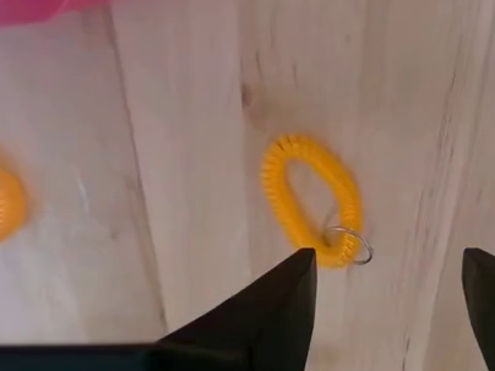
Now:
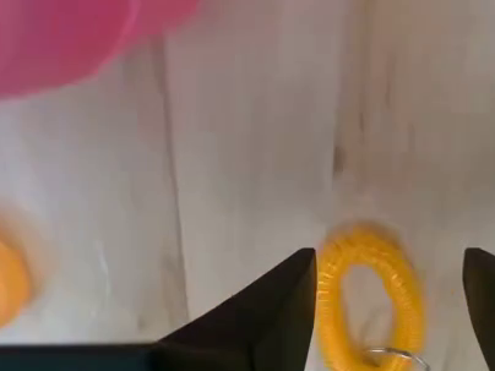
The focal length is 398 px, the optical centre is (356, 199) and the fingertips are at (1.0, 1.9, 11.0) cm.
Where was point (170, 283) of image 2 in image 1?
[134, 199]
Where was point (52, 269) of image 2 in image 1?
[42, 192]
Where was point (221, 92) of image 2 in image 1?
[155, 47]
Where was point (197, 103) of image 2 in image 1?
[139, 56]
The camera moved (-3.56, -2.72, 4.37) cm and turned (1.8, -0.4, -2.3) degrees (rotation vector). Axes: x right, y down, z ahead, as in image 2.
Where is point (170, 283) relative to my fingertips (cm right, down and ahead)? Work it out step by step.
Same point in image 1: (134, 199)
Lens distortion: small
Corrected for the turn = (134, 199) rotated by (-1.8, 0.4, 2.3) degrees = (138, 203)
Shift in y = 203 - 283 = -80 px
Pixels from centre = 203 - 199 = 4 px
Depth = (focal length * move down - pixels from centre * move ahead) / shift = (398 * (-2.72) - 4 * 4.37) / (-80) = (-1082.56 - 17.48) / (-80) = -1100.04 / (-80) = 13.8 cm
Right of the camera = (x - centre x) * depth / focal length = (170 - 356) * 13.8 / 398 = -6.4 cm
Down from the camera = (y - centre y) * depth / focal length = (283 - 199) * 13.8 / 398 = 2.9 cm
Offset = (right, down, depth) - fingertips = (-6.4, 2.9, 13.8) - (1.0, 1.9, 11.0) = (-7.4, 1.0, 2.8) cm
If I closed now, would that point be between the fingertips? no
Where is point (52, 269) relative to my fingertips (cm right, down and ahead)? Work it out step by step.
Same point in image 1: (42, 192)
Lens distortion: small
Corrected for the turn = (42, 192) rotated by (-1.8, 0.4, 2.3) degrees = (47, 192)
Shift in y = 192 - 269 = -77 px
Pixels from centre = 192 - 199 = -7 px
Depth = (focal length * move down - pixels from centre * move ahead) / shift = (398 * (-2.72) - (-7) * 4.37) / (-77) = (-1082.56 - (-30.59)) / (-77) = -1051.97 / (-77) = 13.7 cm
Right of the camera = (x - centre x) * depth / focal length = (52 - 356) * 13.7 / 398 = -10.5 cm
Down from the camera = (y - centre y) * depth / focal length = (269 - 199) * 13.7 / 398 = 2.4 cm
Offset = (right, down, depth) - fingertips = (-10.5, 2.4, 13.7) - (1.0, 1.9, 11.0) = (-11.5, 0.5, 2.7) cm
If I closed now, would that point be between the fingertips? no
